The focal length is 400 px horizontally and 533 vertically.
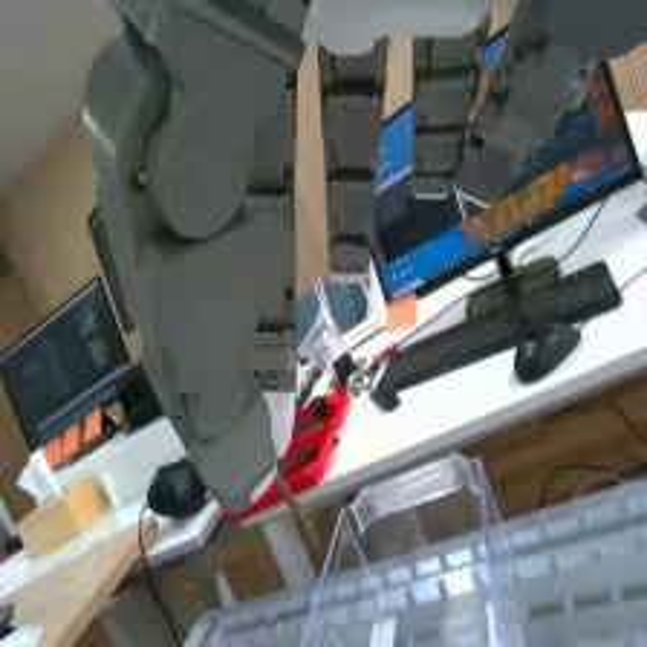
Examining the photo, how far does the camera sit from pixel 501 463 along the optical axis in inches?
67.69

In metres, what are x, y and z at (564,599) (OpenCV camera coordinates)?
(0.137, 0.121, 0.227)

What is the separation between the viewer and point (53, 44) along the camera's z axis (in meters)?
2.313

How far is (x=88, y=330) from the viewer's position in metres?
1.362

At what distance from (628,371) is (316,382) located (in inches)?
30.72

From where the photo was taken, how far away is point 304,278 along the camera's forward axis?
9.391 ft

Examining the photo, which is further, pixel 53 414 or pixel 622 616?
pixel 53 414

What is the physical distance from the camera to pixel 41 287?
2741mm

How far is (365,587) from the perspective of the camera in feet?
0.969

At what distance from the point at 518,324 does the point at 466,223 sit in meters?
0.250

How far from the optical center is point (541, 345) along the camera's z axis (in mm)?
557

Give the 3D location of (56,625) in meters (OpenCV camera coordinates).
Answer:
(-0.437, 0.368, 0.632)

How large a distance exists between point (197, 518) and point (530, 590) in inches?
28.05

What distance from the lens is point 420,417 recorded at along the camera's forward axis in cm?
64.7

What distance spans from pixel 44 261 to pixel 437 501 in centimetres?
318.2

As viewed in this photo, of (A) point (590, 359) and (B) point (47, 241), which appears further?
(B) point (47, 241)

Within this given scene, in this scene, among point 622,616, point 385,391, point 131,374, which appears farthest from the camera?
point 131,374

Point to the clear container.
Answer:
(411,538)
